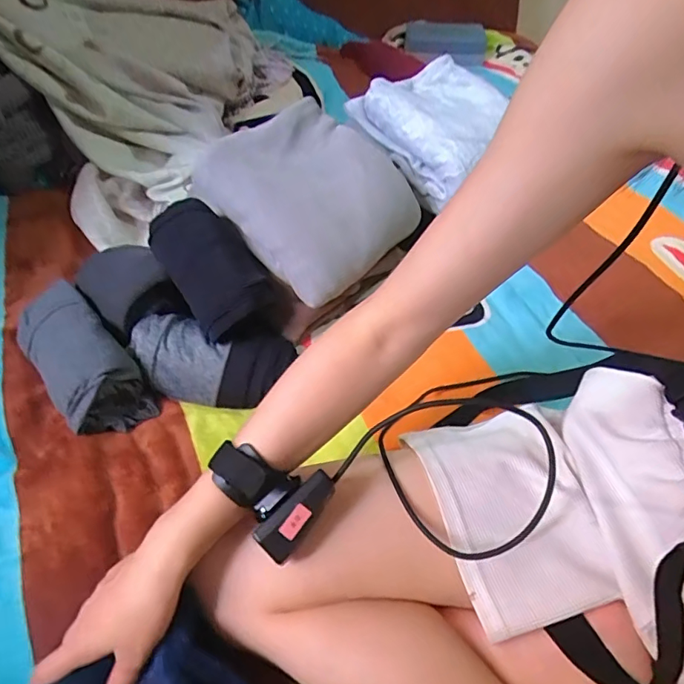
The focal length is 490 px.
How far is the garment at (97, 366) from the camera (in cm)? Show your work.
Edge pixels: (38, 297), (127, 430)
Physical size ≈ 18.8 cm
Apparent size = √((127 − 38)² + (430 − 297)²) = 160 px
Depth = focal length × physical size / apparent size = 490 × 18.8 / 160 = 57.6 cm
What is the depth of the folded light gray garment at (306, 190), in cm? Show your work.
Edge pixels: (225, 136), (367, 272)
Physical size ≈ 26.6 cm
Apparent size = √((367 − 225)² + (272 − 136)²) = 197 px
Depth = focal length × physical size / apparent size = 490 × 26.6 / 197 = 66.2 cm
